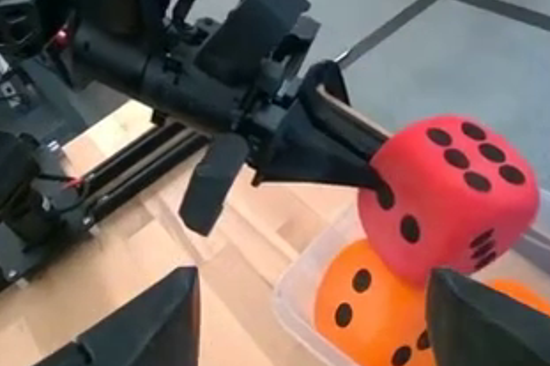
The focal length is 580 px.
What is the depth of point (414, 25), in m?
2.225
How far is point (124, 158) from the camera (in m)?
0.776
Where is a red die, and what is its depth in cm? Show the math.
Pixel: (448, 216)
Endpoints: (383, 259), (503, 139)
Span in pixels = √((503 − 383)² + (259 − 139)²) = 170 px
Real span ≈ 10.4 cm
Distance = focal length × real span ÷ span in pixels = 580 × 10.4 ÷ 170 = 35.5 cm
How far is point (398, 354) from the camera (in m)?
0.374
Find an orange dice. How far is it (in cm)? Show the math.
Pixel: (368, 305)
Endpoints: (352, 357), (411, 285)
Span in pixels = √((411 − 352)² + (357 − 285)²) = 93 px
Real span ≈ 6.2 cm
Distance = focal length × real span ÷ span in pixels = 580 × 6.2 ÷ 93 = 38.7 cm
